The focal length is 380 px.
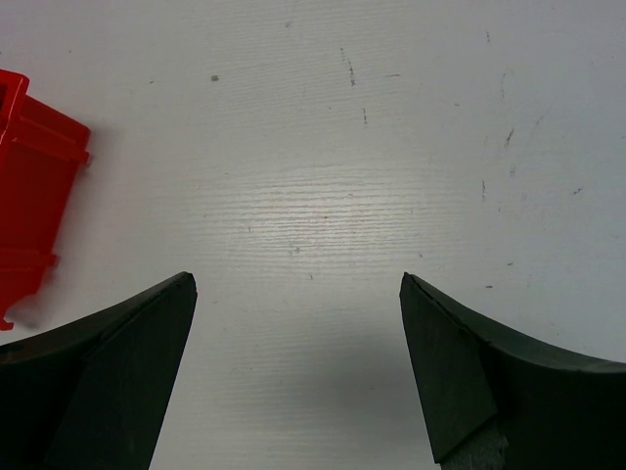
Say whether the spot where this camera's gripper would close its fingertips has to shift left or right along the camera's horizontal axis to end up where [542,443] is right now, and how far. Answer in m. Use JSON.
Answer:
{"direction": "right", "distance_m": 0.045}

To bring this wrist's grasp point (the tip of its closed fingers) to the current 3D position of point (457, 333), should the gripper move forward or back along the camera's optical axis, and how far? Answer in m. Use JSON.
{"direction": "back", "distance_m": 0.056}

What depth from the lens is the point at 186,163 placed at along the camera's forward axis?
0.311 metres

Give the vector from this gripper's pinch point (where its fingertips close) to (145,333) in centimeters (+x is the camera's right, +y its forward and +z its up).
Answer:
(-4.0, -4.5, -0.9)

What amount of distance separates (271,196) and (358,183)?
68 millimetres

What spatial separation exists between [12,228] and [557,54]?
1.366 feet

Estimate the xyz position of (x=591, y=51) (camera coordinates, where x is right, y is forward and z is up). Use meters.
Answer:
(0.204, 0.278, 0.139)

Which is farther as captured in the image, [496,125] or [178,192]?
[178,192]

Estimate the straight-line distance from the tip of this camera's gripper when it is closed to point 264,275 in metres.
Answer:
0.148

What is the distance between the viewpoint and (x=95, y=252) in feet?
1.030

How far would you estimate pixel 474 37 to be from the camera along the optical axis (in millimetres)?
290

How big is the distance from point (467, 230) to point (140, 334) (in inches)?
9.38

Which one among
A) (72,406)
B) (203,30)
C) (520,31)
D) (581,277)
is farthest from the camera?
(203,30)

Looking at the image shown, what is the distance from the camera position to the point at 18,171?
0.261 m

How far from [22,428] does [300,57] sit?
305 mm

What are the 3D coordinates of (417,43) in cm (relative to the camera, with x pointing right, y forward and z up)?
(8.1, 29.6, 15.3)

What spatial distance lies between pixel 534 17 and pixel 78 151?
0.370 m

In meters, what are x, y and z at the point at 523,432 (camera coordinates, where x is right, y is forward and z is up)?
(0.036, 0.065, -0.033)

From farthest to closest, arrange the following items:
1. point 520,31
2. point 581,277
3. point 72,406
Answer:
point 520,31
point 581,277
point 72,406

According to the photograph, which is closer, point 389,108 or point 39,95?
point 389,108

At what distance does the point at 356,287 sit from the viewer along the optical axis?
0.284 m

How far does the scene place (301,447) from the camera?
0.913ft

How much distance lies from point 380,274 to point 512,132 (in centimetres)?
14.2

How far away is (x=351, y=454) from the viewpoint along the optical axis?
27.3 centimetres

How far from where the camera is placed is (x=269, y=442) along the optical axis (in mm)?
282

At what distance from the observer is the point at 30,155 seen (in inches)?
10.54

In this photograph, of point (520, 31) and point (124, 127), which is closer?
point (520, 31)
